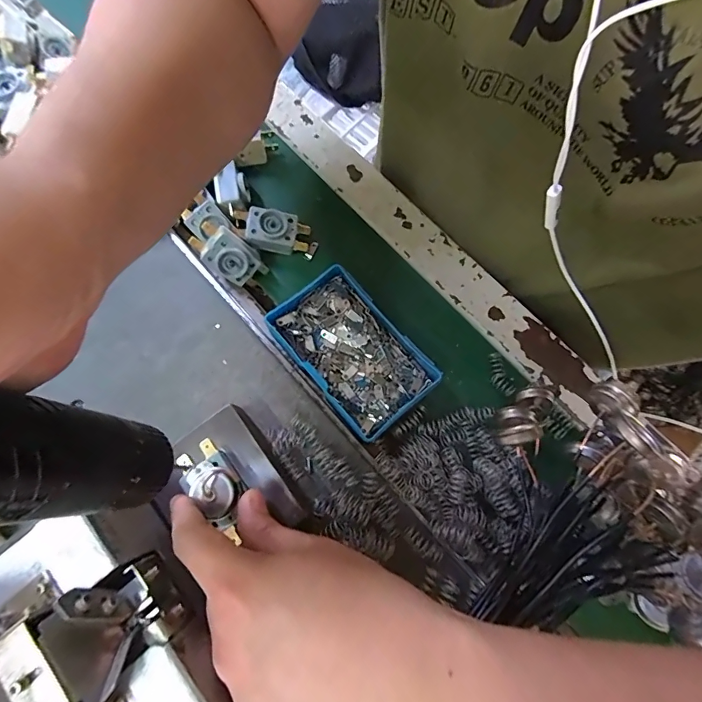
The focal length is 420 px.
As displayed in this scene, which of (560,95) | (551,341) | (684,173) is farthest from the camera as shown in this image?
(551,341)

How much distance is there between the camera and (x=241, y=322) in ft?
0.972

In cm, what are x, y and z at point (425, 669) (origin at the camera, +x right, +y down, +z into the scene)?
(2.4, 10.3, 13.7)

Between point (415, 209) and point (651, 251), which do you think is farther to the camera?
point (415, 209)

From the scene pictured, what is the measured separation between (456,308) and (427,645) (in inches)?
9.19

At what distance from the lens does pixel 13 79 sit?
31.9cm

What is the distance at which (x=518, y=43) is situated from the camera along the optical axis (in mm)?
213

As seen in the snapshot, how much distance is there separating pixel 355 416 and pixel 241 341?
0.310 ft

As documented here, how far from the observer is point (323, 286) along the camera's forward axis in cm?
31.6

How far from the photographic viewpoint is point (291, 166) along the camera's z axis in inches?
14.23

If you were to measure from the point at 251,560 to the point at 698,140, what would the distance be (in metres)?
0.257

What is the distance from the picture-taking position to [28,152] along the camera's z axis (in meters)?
0.114

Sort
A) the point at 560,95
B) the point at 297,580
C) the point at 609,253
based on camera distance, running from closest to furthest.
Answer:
the point at 297,580 → the point at 560,95 → the point at 609,253

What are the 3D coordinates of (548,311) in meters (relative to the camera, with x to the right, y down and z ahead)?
(0.151, -0.030, 0.322)

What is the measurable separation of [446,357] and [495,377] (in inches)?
1.52

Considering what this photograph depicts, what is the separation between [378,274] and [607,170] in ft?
0.566

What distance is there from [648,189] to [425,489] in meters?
0.204

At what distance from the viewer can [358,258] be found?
0.350 m

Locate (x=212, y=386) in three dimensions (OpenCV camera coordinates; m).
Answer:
(-0.093, 0.024, 0.282)

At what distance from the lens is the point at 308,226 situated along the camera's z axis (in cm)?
34.1

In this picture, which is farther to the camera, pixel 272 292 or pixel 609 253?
pixel 272 292

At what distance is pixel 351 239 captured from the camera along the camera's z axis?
0.351m

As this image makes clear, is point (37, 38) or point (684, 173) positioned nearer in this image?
point (684, 173)
